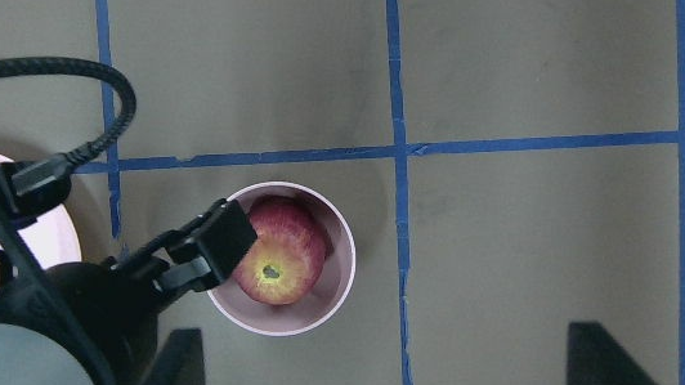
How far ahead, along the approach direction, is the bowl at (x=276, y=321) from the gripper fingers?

11.6 in

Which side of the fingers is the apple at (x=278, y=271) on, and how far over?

Left by 2.2 in

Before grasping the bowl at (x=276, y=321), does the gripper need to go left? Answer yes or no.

Yes

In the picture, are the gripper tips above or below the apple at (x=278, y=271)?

Below

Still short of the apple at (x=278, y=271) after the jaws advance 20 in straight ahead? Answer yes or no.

No

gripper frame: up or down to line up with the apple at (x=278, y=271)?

Down

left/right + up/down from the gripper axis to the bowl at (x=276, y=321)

Left by 2.5 in; down by 5.0 in

